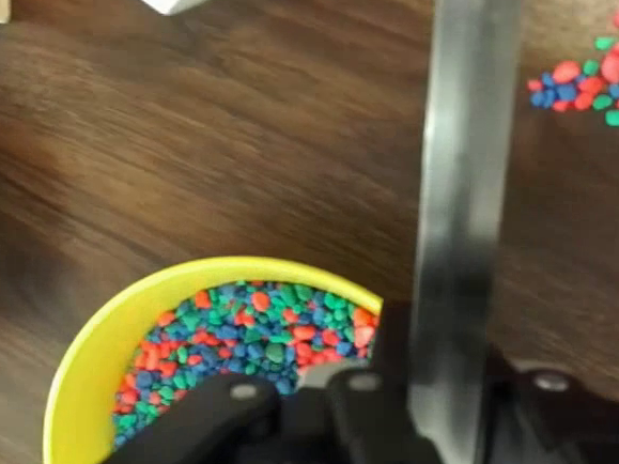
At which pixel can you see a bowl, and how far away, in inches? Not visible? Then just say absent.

<74, 414>, 12.1 inches

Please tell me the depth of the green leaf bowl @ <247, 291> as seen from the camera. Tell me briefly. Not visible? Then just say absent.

absent

